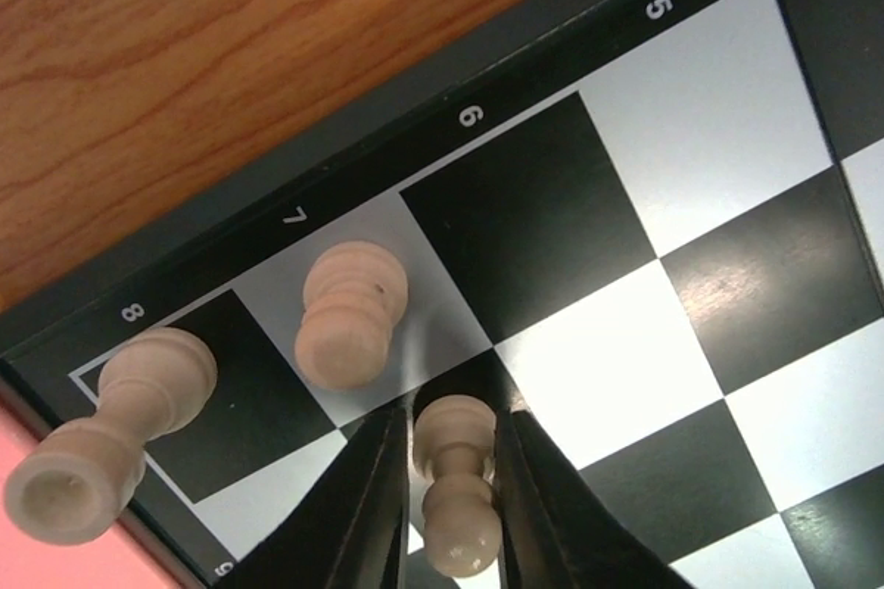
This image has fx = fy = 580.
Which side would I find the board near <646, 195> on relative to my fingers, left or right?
right
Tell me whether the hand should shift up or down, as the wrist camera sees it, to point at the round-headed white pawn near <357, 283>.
up
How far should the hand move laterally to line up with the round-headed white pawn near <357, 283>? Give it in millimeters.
14 millimetres left
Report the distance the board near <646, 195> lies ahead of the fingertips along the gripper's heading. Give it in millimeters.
approx. 15 millimetres
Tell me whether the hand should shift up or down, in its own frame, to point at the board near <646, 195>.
up
